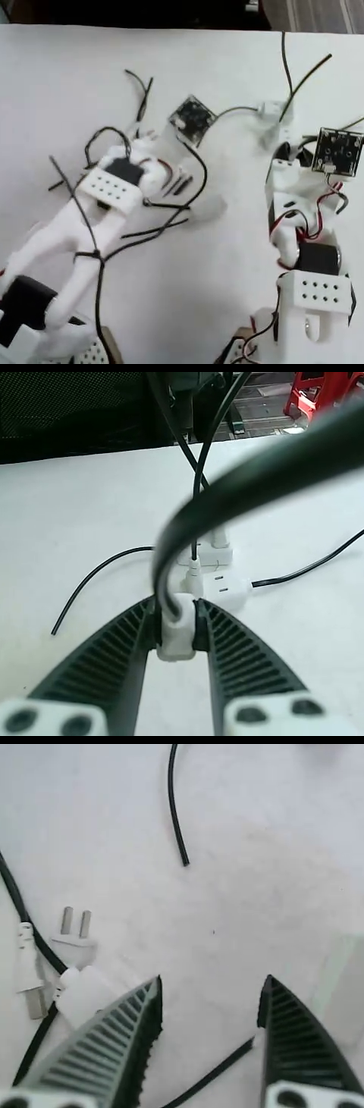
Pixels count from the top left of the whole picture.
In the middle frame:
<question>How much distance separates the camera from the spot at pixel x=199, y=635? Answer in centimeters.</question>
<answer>around 12 centimeters</answer>
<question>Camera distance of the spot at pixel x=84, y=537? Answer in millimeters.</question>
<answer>around 333 millimeters</answer>
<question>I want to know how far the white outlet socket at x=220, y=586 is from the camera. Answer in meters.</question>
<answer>around 0.28 meters</answer>
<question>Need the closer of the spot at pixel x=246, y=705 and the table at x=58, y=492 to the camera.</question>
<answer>the spot at pixel x=246, y=705</answer>
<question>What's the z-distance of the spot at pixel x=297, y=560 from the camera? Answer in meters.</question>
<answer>around 0.30 meters</answer>
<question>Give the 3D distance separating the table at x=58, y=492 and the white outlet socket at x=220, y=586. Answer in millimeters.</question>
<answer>around 214 millimeters</answer>
